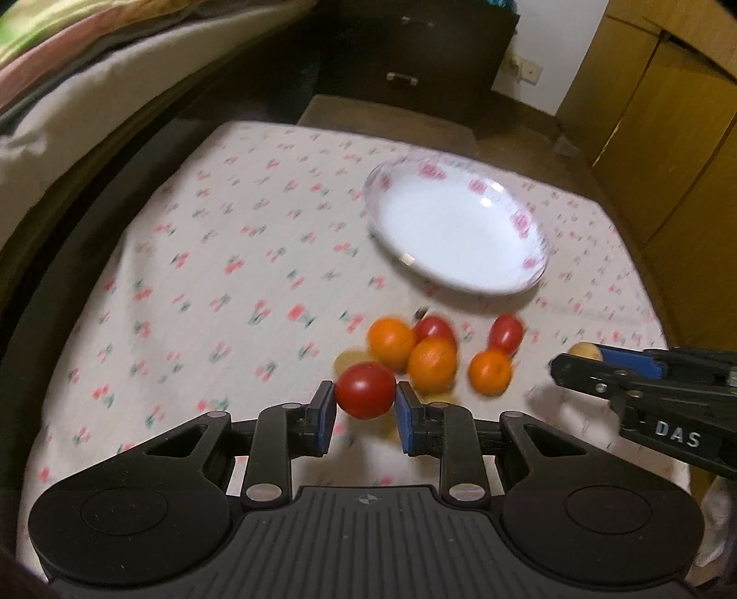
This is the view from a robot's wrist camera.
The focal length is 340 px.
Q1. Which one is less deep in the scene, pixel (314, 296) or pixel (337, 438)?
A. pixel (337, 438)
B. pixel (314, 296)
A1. A.

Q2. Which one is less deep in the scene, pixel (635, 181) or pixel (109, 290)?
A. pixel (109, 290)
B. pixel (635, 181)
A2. A.

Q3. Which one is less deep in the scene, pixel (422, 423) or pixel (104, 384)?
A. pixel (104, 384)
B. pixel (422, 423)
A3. B.

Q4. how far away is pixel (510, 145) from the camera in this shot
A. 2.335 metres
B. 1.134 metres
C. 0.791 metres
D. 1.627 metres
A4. B.

